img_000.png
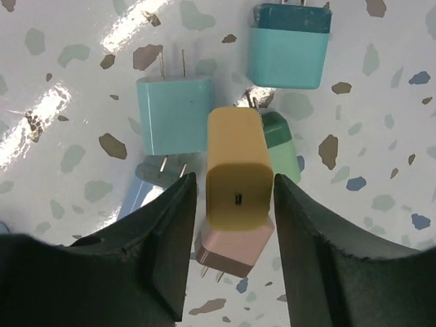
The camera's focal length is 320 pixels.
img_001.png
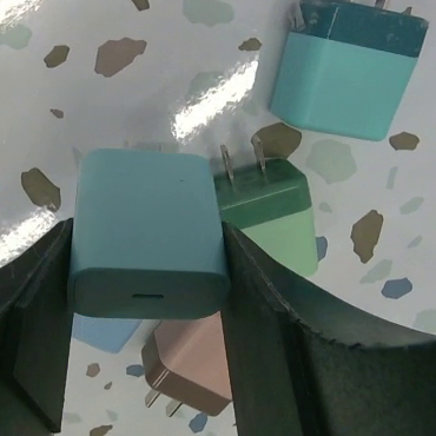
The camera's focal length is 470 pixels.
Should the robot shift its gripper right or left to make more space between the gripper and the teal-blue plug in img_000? left
